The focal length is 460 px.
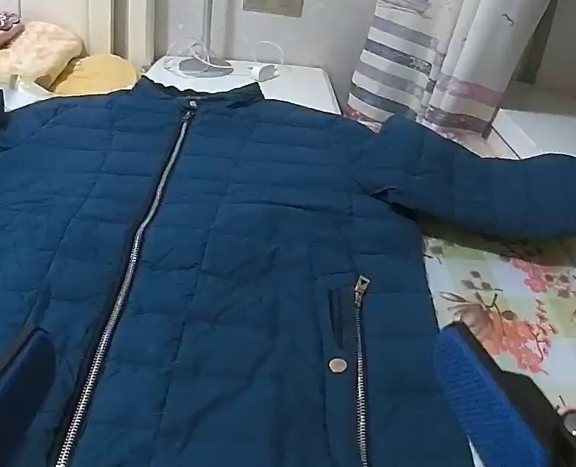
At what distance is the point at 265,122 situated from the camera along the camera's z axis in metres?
0.621

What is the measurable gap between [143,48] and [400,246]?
1126 millimetres

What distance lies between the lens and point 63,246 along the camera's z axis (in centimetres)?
37.7

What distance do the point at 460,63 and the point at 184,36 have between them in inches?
36.59

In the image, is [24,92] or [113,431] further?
[24,92]

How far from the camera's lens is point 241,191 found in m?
0.483

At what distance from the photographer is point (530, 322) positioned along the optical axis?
413 millimetres

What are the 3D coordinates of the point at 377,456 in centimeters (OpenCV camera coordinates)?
(6.1, 14.8, 27.7)

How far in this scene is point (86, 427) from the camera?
0.253 m

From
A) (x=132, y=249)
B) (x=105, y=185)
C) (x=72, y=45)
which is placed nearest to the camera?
(x=132, y=249)

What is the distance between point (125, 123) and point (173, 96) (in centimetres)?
11.5

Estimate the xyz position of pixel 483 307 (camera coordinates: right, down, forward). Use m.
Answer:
(0.193, 0.075, 0.424)

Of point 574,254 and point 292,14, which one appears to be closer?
point 574,254

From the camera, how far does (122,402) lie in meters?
0.273

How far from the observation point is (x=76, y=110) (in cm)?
58.9

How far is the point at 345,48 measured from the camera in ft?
4.390

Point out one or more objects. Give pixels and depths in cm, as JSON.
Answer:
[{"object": "blue jacket", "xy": [188, 277], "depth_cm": 37.4}, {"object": "zip", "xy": [128, 277], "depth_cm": 36.4}]

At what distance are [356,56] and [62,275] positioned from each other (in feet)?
4.021
